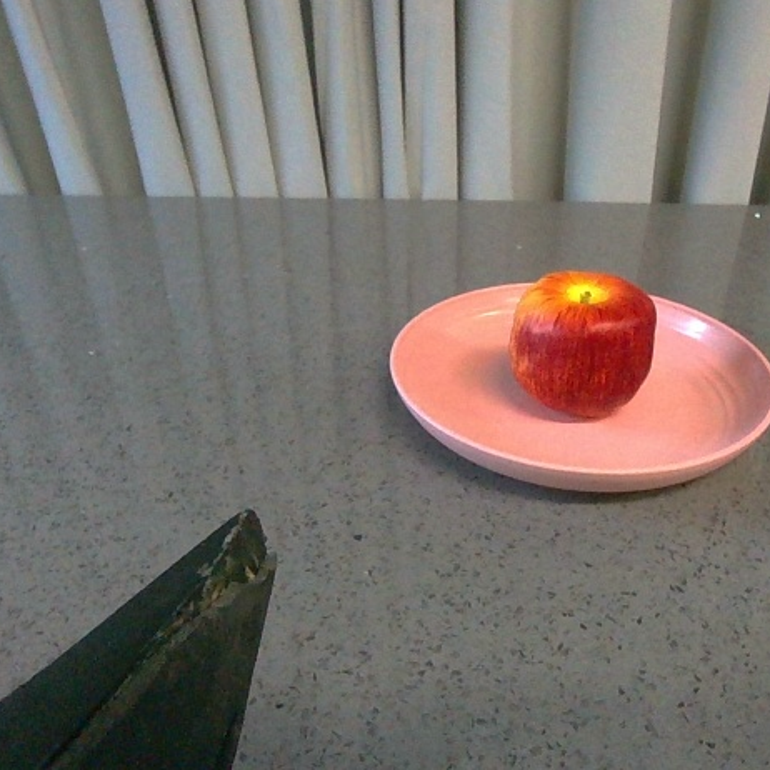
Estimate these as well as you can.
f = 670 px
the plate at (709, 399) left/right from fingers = Right 11.6 centimetres
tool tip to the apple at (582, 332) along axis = 19.1 centimetres
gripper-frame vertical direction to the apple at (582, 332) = Down
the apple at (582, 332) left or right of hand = Right
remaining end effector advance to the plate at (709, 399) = 22.0 centimetres
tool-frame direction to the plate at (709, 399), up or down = Down
